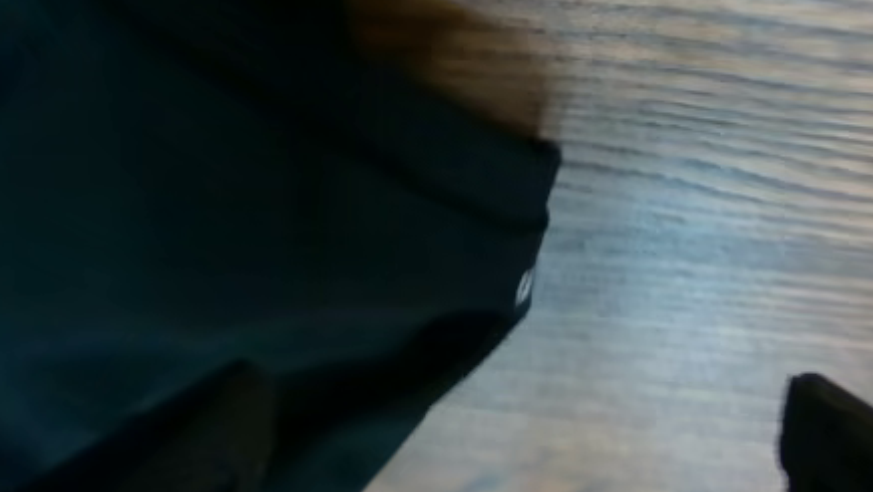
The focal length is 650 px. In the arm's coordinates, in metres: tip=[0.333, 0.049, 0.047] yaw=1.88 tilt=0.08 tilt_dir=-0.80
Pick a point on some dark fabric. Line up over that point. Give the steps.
Dark fabric: at (191, 197)
Where the gripper would land: (545, 199)
Gap right in the image: about -0.079 m
Gap up in the image: about 0.000 m
Image right, in the arm's axes = (cos(yaw), sin(yaw)) = (cos(1.88), sin(1.88)) = (-0.304, 0.953)
Image up, in the arm's axes = (-sin(yaw), cos(yaw)) = (-0.953, -0.304)
Move = gap right * image right + gap up * image up = -0.079 * (-0.304, 0.953) + 0.000 * (-0.953, -0.304) = (0.024, -0.075) m
New position = tip + move = (0.333, 0.049) + (0.024, -0.075) = (0.357, -0.026) m
Distance to move = sqrt(0.024^2 + (-0.075)^2) = 0.079 m
Lined up already (within 0.02 m)? 0.079 >= 0.02, so no
